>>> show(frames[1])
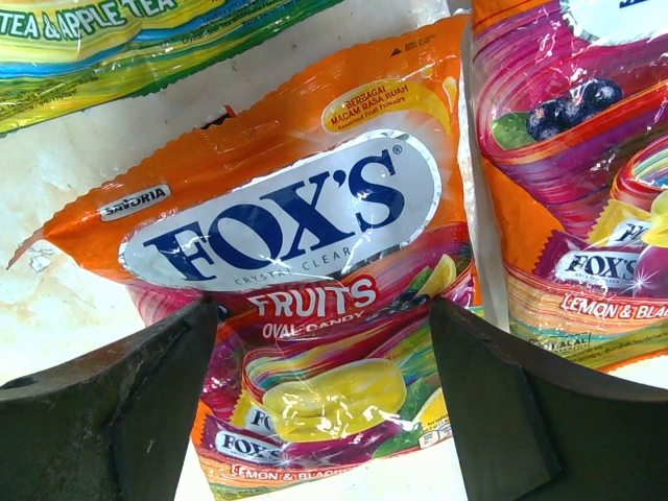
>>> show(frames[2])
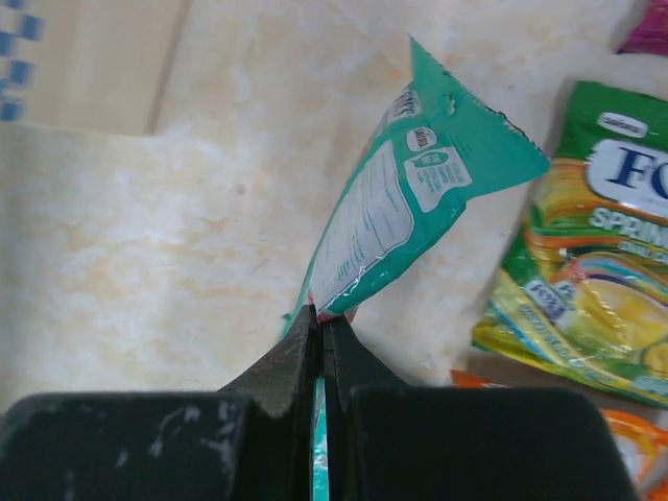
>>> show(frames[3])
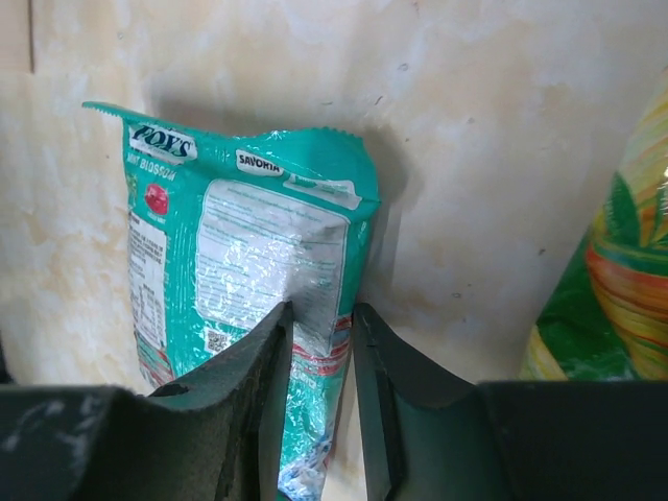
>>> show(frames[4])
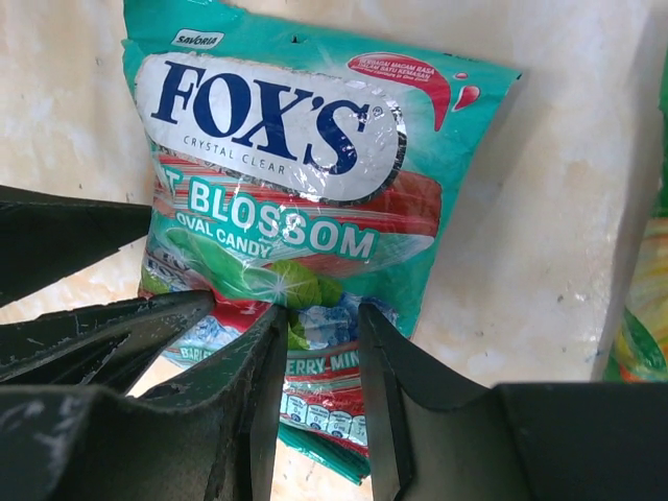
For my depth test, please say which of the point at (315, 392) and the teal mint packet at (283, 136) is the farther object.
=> the point at (315, 392)
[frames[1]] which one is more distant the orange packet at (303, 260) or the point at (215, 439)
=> the point at (215, 439)
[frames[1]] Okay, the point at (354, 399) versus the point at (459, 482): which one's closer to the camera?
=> the point at (354, 399)
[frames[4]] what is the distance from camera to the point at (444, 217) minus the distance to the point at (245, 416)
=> roughly 1.7 inches
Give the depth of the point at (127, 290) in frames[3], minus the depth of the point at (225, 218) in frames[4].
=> 5.0 inches
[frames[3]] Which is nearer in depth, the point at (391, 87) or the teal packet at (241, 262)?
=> the point at (391, 87)
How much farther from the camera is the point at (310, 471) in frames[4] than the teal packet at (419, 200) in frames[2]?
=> 3.4 inches
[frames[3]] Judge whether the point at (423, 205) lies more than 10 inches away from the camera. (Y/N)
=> N
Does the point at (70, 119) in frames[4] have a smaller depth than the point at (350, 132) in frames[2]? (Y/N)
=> Y
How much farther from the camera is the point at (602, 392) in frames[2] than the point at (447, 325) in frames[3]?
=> 4.7 inches
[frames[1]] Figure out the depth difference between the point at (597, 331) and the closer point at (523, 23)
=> roughly 1.1 inches
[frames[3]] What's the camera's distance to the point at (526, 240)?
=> roughly 4.5 inches
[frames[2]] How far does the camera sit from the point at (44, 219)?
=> roughly 14.8 inches
